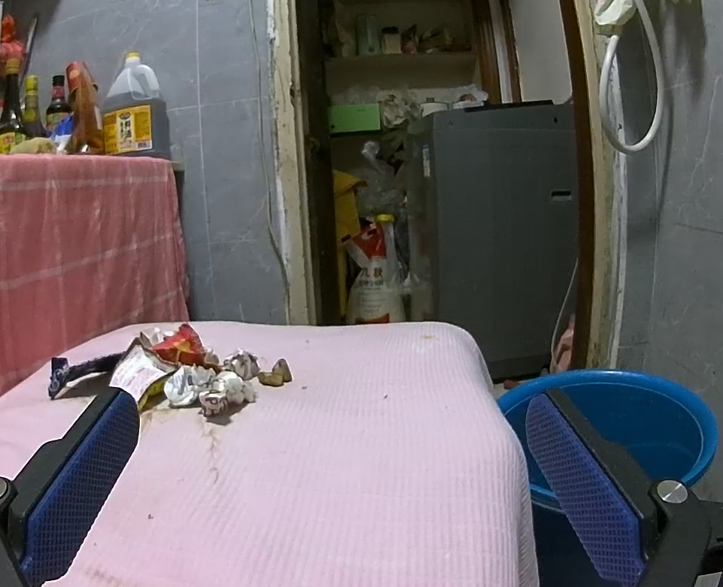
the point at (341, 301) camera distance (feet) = 6.2
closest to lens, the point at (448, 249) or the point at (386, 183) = point at (448, 249)
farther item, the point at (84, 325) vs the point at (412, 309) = point at (412, 309)
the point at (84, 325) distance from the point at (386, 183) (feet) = 5.0
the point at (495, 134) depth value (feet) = 4.0
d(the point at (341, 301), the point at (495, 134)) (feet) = 3.1
